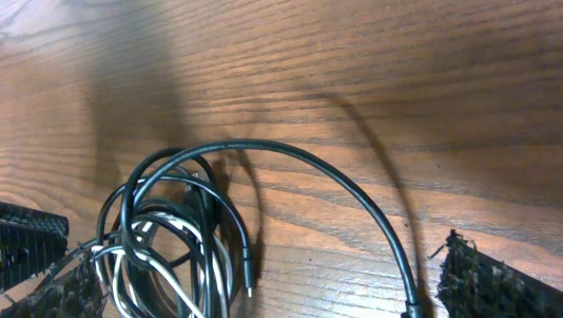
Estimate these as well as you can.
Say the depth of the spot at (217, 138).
9.3 inches or so.
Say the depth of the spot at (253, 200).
8.5 inches or so.
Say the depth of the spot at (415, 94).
6.8 inches or so.
